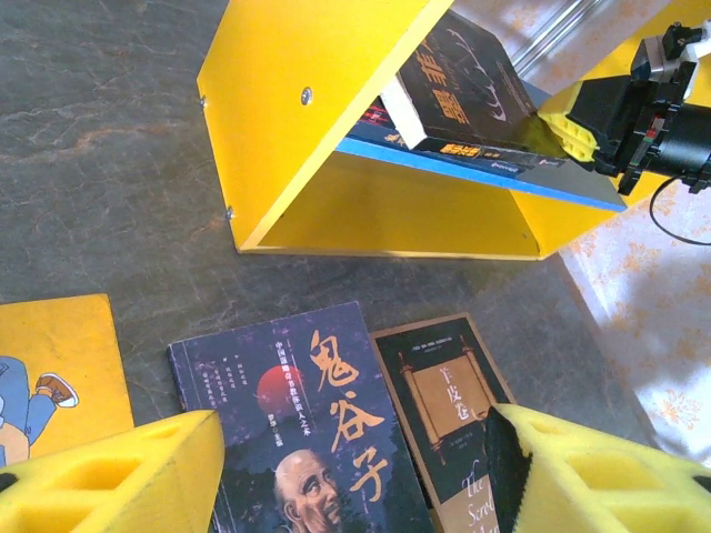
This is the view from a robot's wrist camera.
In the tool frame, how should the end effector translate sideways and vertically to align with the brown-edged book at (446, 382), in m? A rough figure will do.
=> 0.08 metres to the right / 0.20 metres down
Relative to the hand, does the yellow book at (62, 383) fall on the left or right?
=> left
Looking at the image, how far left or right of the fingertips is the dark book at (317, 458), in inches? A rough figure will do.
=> 1 inch to the left
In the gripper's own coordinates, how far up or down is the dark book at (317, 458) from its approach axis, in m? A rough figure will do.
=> 0.17 metres down
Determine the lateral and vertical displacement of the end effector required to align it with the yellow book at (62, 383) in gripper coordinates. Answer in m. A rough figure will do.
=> 0.16 metres to the left / 0.09 metres down
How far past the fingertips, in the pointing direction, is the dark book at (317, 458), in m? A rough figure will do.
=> ~0.14 metres
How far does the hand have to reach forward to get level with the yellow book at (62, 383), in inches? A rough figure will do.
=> ~4 inches
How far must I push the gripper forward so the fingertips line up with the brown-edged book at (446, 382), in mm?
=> ~249 millimetres
